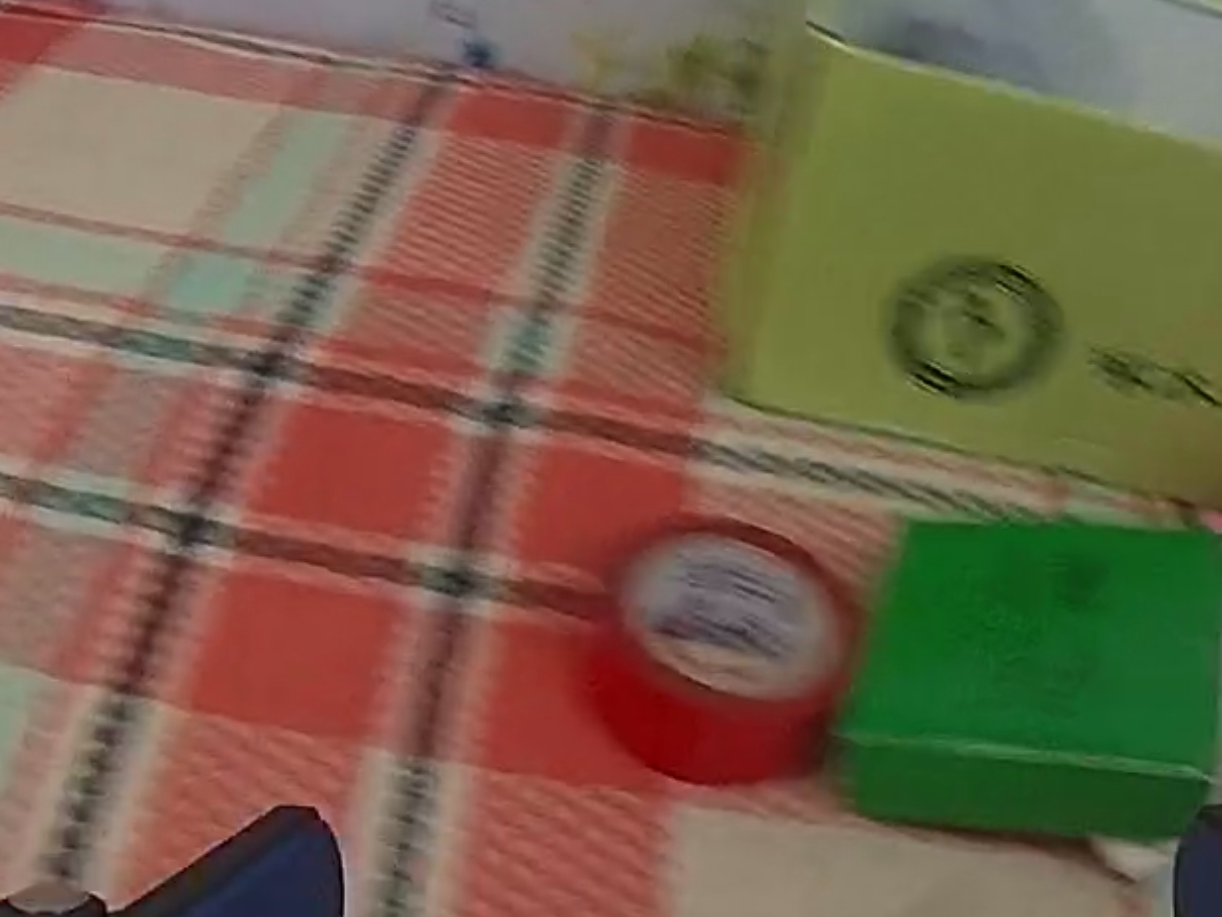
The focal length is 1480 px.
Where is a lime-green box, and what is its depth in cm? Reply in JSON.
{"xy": [1088, 193], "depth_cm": 28.3}
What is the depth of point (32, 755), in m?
0.210
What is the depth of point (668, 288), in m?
0.353
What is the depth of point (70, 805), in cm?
20.6
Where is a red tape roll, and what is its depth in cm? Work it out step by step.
Pixel: (725, 640)
Edge pixels: (602, 622), (841, 686)
Apparent span = √((841 − 602)² + (686 − 622)²) = 247 px
Real span ≈ 4.1 cm
Distance from the camera = focal length × real span ÷ apparent span = 1480 × 4.1 ÷ 247 = 24.6 cm
